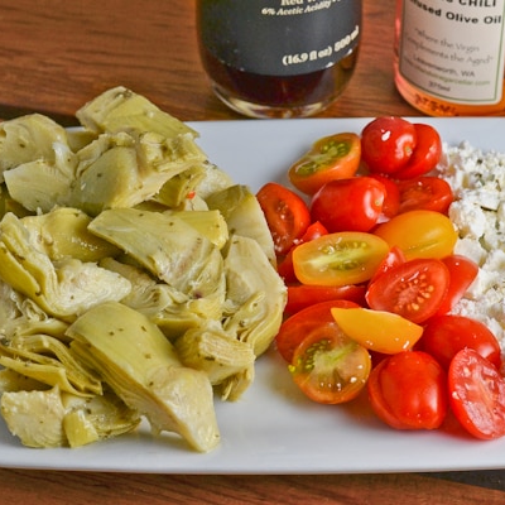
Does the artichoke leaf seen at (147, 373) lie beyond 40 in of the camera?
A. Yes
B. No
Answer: B. No
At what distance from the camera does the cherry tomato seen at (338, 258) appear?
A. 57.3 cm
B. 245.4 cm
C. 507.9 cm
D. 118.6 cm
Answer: A. 57.3 cm
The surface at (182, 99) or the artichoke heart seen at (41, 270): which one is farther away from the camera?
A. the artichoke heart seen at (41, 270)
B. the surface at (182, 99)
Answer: B. the surface at (182, 99)
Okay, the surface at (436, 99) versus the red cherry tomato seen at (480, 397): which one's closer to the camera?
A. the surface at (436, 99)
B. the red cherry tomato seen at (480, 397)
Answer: B. the red cherry tomato seen at (480, 397)
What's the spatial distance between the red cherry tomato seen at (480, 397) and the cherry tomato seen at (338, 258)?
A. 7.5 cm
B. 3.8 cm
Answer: A. 7.5 cm
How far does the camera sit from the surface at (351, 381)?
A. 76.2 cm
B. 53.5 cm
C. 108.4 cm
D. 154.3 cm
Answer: B. 53.5 cm
